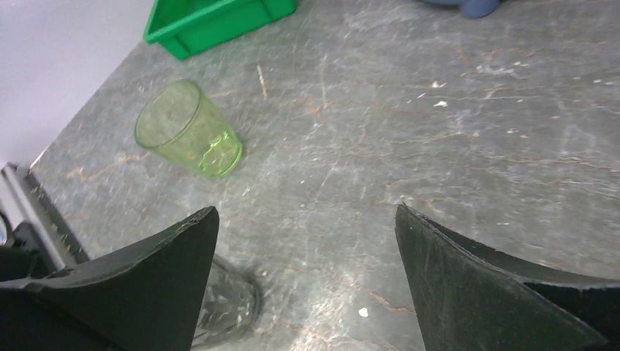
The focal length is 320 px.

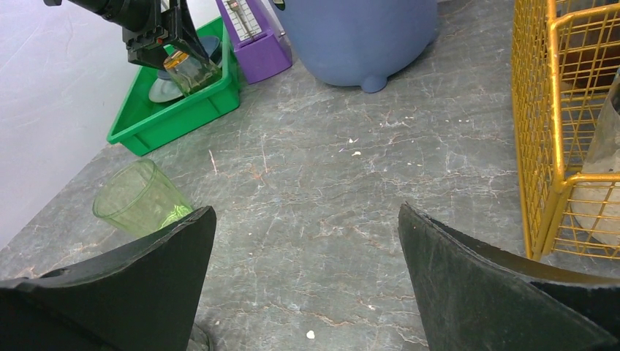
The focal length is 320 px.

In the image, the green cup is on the left.
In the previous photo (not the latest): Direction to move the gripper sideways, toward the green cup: left.
